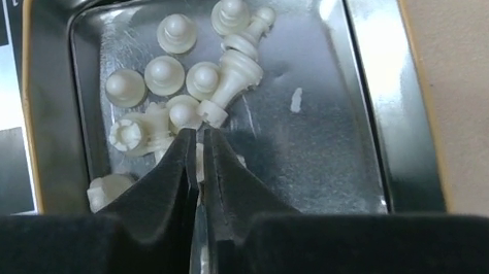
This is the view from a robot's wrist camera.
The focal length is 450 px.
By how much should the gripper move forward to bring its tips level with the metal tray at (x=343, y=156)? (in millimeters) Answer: approx. 8 mm
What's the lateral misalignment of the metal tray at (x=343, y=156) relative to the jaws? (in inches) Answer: right by 2.2 in
